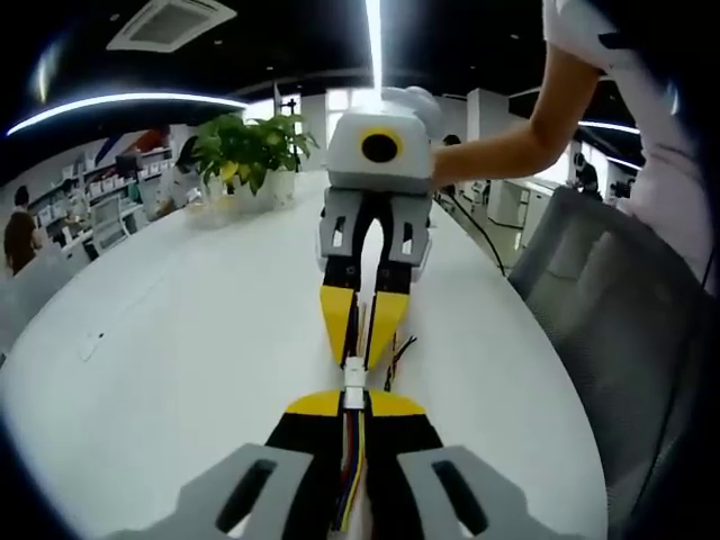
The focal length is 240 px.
Input: Let me know the depth of the point at (272, 344).
Output: About 22cm.
Input: What's the z-distance of the point at (276, 129) from the camera?
Output: I'd say 52cm.
Input: hey which is further back, the point at (162, 295) or the point at (288, 360)
Output: the point at (162, 295)
Input: Out of the point at (520, 240) and the point at (179, 305), which one is the farther away?
Output: The point at (520, 240), I'd say.
Input: If I drew a straight line from the point at (534, 276) to the point at (276, 129), how long would it be?
Output: Looks like 67cm.
Input: From the camera, how far is the point at (534, 276)?
Output: The point at (534, 276) sits about 28cm away.
Input: How far is it from the point at (520, 240) over to the point at (272, 344)?
Output: About 345cm.
